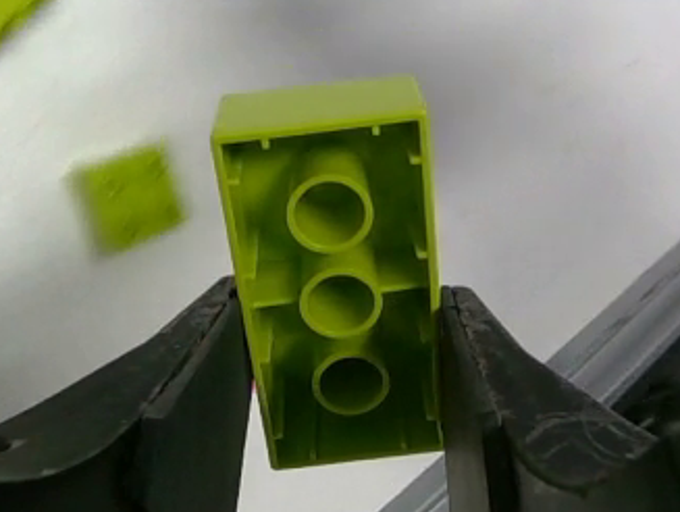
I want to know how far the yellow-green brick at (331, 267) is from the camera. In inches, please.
5.2 inches or so.
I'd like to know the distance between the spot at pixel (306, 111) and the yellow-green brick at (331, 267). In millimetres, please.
Around 25 millimetres, point to point.
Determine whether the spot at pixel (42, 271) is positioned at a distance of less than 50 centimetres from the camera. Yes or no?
yes
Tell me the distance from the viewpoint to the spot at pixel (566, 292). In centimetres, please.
The spot at pixel (566, 292) sits about 47.4 centimetres away.
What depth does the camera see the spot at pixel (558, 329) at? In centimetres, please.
I'd estimate 47.2 centimetres.
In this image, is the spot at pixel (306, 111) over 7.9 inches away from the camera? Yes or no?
no
